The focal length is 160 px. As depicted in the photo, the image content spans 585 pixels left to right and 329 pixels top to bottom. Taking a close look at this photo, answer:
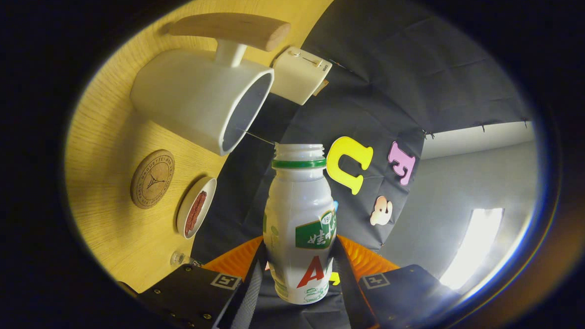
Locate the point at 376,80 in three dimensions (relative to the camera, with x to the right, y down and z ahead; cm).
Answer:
(66.0, -79.8, 101.8)

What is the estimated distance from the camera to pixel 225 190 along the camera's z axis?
0.78 m

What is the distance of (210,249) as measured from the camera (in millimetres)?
734

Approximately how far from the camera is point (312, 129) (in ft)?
3.13

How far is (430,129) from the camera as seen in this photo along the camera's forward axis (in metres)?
1.29

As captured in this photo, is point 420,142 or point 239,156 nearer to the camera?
point 239,156

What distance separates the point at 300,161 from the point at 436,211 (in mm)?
2726

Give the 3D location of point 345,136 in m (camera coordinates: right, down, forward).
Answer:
(0.349, -0.218, 1.028)

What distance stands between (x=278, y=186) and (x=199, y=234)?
91.9 cm

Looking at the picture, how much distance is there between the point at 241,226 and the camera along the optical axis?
79.1cm

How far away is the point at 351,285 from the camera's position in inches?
2.42

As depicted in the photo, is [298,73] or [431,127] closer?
[298,73]

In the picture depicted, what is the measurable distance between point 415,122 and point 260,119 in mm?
1547

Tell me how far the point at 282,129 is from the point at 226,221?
65.5 cm

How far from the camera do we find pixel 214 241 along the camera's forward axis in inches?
29.40

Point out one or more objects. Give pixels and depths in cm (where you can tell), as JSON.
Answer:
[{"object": "coaster", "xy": [152, 179]}, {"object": "bottle", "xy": [299, 226], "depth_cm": 9.5}, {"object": "cup", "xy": [200, 98], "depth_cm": 8.4}, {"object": "small dish", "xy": [196, 207], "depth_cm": 36.1}, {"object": "worktop", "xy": [106, 152]}]

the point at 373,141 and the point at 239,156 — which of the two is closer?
the point at 239,156

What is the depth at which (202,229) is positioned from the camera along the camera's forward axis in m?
0.73
